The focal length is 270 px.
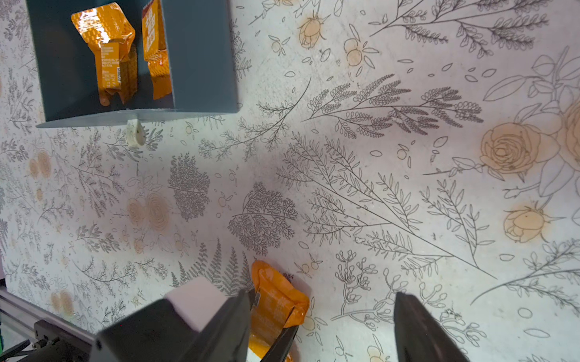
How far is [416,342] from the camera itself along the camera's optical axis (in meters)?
0.076

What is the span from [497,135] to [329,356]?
0.632 ft

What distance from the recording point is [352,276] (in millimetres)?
197

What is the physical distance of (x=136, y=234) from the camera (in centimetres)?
33.8

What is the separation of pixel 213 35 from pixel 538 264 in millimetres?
251

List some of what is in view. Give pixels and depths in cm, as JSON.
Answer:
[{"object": "orange cookie", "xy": [277, 299], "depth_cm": 20.9}]

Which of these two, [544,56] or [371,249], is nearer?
[544,56]

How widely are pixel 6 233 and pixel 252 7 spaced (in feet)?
2.119

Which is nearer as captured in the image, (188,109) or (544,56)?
(544,56)

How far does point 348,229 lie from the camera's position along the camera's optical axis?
0.193 m

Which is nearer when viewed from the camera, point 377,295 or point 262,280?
point 377,295

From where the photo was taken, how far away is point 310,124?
19.6 centimetres

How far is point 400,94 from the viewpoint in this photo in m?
0.160

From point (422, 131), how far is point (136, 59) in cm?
28.3

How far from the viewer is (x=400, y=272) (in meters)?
0.177

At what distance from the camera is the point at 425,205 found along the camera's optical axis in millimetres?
162

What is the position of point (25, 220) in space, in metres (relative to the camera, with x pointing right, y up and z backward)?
(-0.443, -0.059, -0.509)

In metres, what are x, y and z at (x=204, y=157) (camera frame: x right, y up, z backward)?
(-0.079, 0.022, -0.261)
